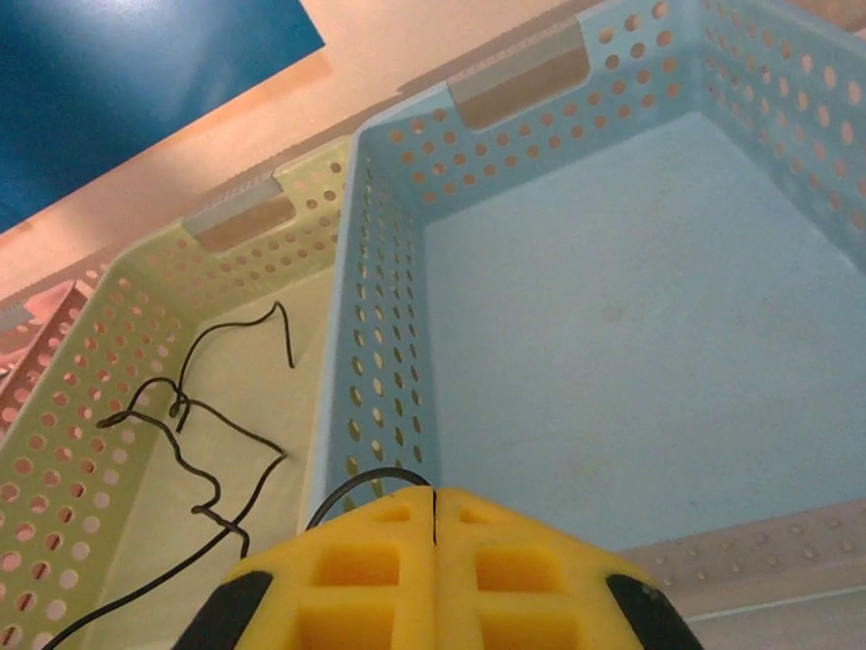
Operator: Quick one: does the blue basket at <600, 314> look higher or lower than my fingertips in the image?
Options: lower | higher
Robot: higher
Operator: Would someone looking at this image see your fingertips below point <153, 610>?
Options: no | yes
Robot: no
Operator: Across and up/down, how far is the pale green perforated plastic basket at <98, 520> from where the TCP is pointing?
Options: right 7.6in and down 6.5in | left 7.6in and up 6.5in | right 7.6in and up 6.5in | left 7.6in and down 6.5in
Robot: left 7.6in and down 6.5in
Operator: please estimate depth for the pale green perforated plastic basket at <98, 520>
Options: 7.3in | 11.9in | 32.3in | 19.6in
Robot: 11.9in
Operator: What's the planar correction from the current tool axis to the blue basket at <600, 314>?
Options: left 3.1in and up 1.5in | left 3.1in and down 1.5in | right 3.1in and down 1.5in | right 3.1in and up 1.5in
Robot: right 3.1in and down 1.5in
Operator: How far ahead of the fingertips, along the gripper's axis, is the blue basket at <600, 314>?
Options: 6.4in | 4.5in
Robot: 6.4in
